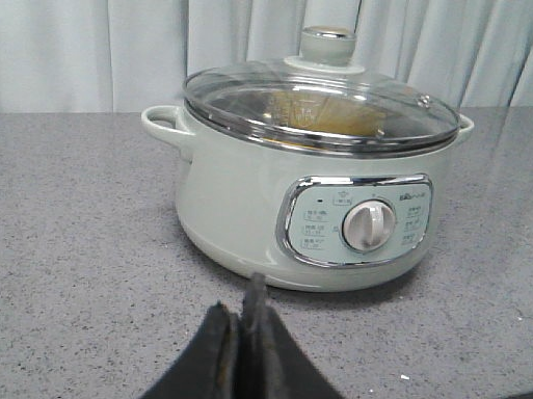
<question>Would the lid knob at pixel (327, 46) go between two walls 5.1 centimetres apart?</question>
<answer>yes</answer>
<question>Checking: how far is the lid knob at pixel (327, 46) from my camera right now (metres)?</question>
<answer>about 0.413 metres</answer>
